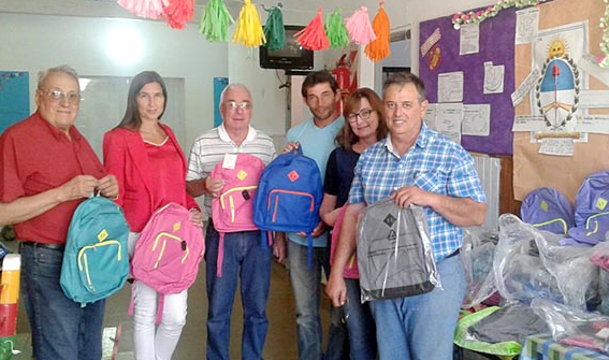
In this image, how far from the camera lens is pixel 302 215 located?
2894 millimetres

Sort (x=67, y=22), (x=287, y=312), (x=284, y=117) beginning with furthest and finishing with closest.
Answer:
(x=67, y=22)
(x=284, y=117)
(x=287, y=312)

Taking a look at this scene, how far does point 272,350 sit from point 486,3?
2339 mm

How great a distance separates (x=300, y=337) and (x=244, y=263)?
44 cm

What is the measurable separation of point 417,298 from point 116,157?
1.30m

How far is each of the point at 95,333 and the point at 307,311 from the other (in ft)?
3.44

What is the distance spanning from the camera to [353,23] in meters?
3.66

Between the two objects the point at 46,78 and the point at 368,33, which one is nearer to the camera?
the point at 46,78

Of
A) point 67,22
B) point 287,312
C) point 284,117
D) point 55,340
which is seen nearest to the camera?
point 55,340

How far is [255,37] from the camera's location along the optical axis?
3.33 meters

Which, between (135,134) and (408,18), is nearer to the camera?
(135,134)

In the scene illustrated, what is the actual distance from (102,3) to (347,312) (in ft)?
21.6

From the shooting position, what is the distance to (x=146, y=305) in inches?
106

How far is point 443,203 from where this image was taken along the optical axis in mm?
2136

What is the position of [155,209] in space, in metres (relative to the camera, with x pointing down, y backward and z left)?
(0.12, -2.65, 0.62)

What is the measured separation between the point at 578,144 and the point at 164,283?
196 cm

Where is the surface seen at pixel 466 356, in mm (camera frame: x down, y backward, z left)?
(950, -3397, -875)

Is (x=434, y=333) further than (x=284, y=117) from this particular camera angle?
No

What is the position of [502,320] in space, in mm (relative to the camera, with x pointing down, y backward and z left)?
(566, -2532, -795)

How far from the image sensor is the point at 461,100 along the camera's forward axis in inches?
149

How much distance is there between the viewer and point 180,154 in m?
2.75

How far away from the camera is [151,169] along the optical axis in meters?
2.63

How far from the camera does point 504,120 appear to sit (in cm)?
342
